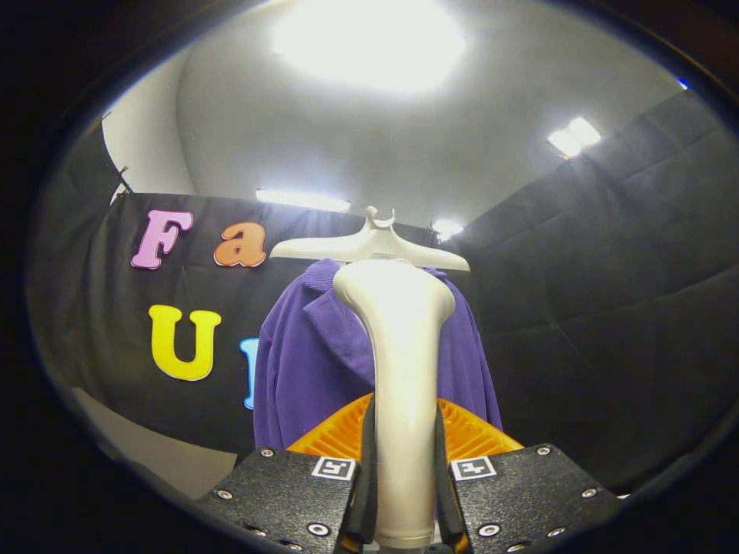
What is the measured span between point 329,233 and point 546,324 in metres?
0.988

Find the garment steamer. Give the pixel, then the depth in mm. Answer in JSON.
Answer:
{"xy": [401, 362], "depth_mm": 123}

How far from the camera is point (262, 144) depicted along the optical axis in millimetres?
1803

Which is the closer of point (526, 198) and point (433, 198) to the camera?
point (526, 198)

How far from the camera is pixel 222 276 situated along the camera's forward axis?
861 mm

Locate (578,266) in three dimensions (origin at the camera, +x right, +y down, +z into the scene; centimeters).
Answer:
(58.3, -4.2, 53.3)

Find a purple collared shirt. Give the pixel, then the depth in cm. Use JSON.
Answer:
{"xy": [312, 369], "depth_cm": 30.6}

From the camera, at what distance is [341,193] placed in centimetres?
270.7

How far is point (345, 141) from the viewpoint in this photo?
6.231 ft

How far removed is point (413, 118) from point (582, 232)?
5.611 feet

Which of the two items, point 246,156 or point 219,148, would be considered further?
point 246,156

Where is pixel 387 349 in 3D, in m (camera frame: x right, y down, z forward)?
(0.009, 0.044, 0.129)

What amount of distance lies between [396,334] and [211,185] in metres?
3.017

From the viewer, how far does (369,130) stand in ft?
5.770

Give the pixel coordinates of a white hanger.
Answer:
[371,248]

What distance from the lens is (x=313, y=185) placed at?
2536mm

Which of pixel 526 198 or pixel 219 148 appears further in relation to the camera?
pixel 219 148

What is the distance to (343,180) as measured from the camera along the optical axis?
2.466 meters

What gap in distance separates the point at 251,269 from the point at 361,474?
38.74 inches

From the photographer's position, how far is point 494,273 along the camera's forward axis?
2.947ft
